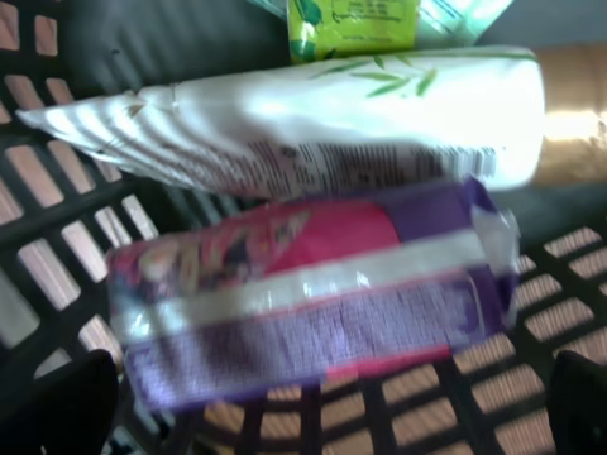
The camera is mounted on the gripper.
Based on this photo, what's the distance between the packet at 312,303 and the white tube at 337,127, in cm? about 6.1 cm
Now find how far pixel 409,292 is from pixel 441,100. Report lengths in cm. about 6.3 cm
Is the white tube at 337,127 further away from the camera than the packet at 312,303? yep
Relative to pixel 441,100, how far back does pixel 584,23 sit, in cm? about 7.9 cm
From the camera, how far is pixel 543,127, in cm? about 12.3 cm
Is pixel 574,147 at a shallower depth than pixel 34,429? nope
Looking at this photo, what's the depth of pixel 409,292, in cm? about 10.9 cm
